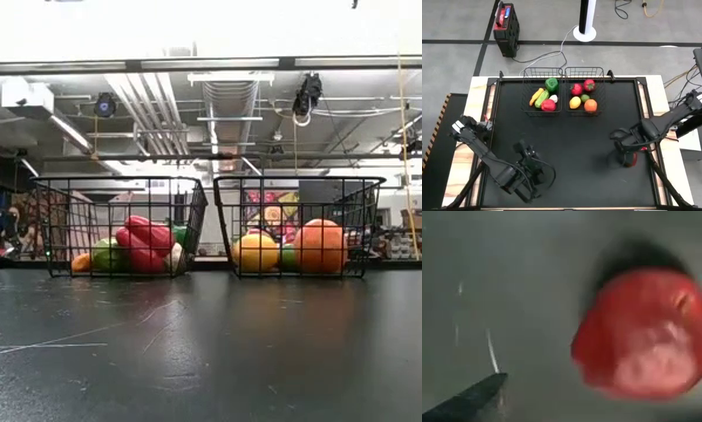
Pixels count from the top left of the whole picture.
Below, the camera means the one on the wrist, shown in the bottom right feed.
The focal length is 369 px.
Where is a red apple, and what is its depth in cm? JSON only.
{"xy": [647, 335], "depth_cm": 19.2}
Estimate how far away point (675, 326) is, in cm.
19.2
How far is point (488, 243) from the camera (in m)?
0.25
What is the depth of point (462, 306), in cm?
26.7
